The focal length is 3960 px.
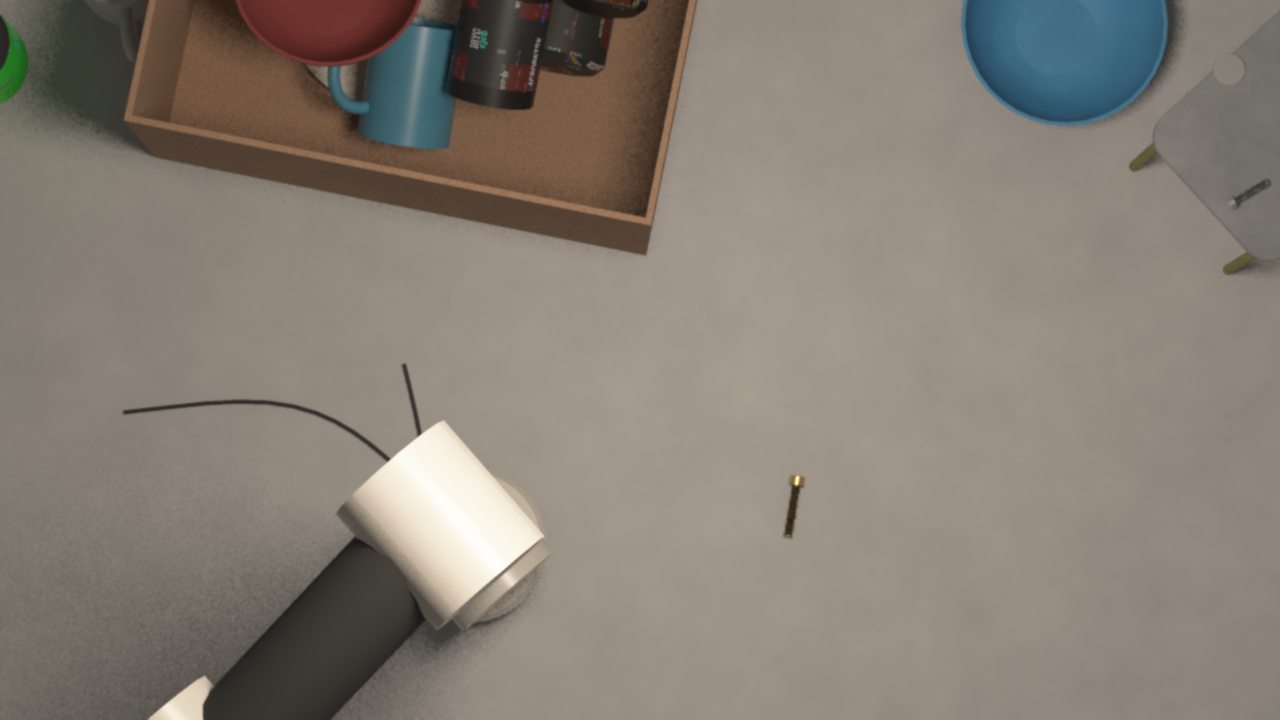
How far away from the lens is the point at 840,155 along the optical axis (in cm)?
317.3

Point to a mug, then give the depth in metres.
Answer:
[406, 89], 3.077 metres

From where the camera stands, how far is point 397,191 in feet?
10.031

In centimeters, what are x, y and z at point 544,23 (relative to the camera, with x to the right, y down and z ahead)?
(-7.3, -25.9, 304.4)

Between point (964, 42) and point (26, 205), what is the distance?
75.8 cm

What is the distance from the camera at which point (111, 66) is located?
3170 millimetres

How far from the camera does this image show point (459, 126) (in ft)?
10.391

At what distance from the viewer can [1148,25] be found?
10.330ft

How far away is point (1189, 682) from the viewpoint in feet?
10.316

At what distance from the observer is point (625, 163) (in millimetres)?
3167

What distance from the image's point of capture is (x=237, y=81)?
3.168 m

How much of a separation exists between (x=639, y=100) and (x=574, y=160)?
0.233ft

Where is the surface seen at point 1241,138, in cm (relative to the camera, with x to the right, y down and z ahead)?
(45.1, -16.6, 296.5)

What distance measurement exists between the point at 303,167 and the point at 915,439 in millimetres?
538

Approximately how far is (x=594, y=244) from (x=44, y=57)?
1.528 ft
